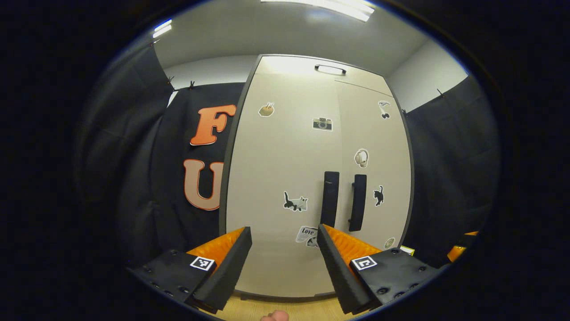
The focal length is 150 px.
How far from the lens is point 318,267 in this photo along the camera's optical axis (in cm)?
25.2

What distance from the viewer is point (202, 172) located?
701 millimetres

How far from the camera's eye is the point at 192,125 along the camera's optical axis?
2.475 feet

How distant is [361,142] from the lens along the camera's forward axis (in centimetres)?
30.7

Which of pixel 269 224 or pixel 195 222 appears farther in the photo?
pixel 195 222

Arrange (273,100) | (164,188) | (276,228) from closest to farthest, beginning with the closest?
(276,228)
(273,100)
(164,188)

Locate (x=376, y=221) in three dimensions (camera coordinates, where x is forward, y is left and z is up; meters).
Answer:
(0.269, -0.227, -0.162)

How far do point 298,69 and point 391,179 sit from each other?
470 mm

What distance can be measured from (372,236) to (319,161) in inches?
10.30

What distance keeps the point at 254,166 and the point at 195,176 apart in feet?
1.947

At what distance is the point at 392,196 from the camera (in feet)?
0.918

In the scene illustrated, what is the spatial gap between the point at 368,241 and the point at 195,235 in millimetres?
929

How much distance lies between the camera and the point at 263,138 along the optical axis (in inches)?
12.44

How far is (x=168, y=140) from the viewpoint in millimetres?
675

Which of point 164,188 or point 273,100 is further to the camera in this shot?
point 164,188

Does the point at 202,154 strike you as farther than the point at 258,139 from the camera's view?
Yes

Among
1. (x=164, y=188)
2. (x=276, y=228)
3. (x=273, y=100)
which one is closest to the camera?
(x=276, y=228)

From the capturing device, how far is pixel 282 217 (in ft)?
0.914

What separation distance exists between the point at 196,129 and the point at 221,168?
13.85 inches

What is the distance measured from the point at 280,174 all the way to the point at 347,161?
15.2cm

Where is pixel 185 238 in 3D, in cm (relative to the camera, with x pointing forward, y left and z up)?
(66.5, 66.9, -57.6)

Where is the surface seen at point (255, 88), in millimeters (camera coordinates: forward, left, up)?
(351, 83, 244)

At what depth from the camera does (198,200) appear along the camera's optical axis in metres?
0.683
